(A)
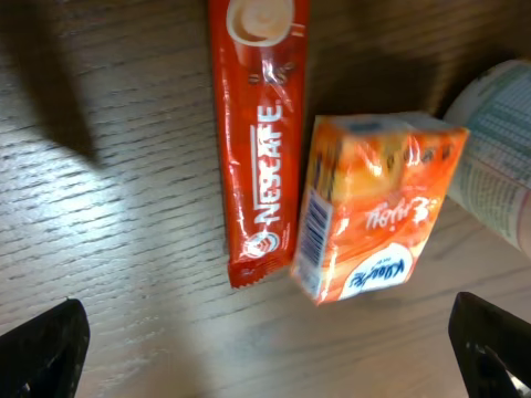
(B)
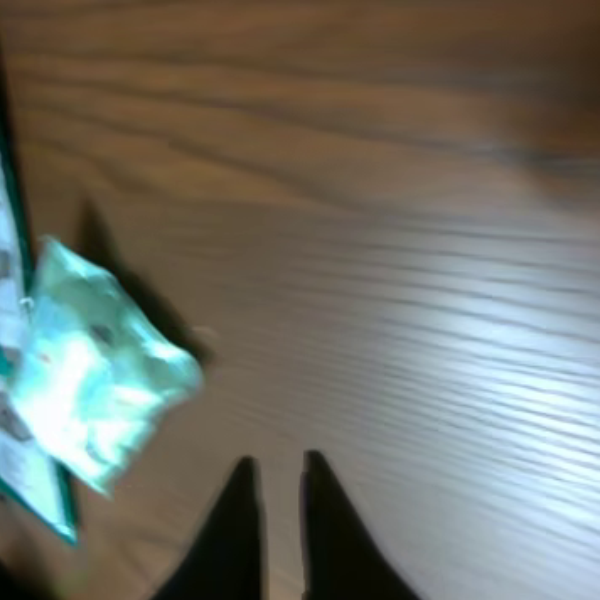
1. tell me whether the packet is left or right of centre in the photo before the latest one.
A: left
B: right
B
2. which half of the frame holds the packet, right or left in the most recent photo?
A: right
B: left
B
